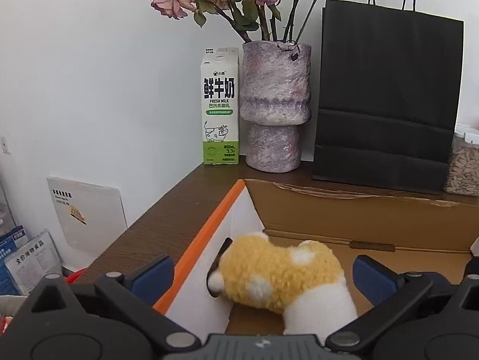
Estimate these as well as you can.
Question: If an object sitting exactly at the photo's centre swapped places with the black paper bag at x=387, y=102, which way would that object move, right or left?
(a) right
(b) left
Answer: (a)

Question: Would the centre of the photo get closer to the open cardboard box at x=372, y=220 if the open cardboard box at x=372, y=220 were nudged slightly leftward?
(a) no
(b) yes
Answer: (b)

